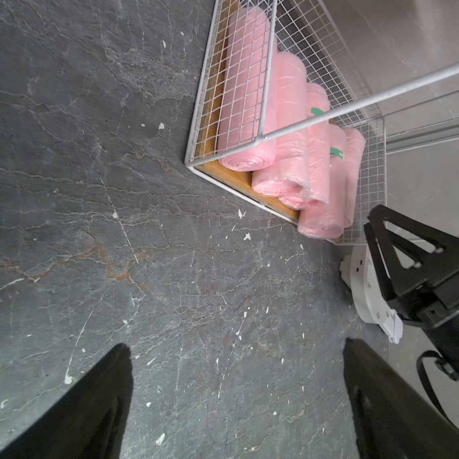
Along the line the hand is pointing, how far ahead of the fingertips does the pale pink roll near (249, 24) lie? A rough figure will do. 0.23 m more.
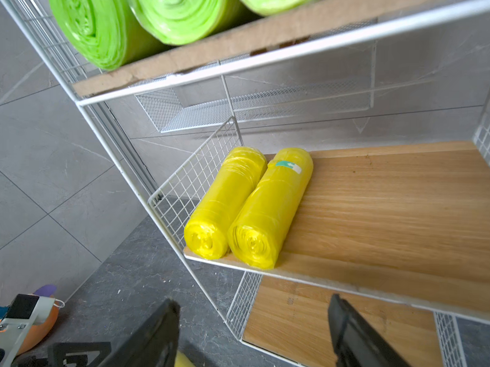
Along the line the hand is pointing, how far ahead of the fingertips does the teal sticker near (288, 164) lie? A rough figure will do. 0.15 m more.
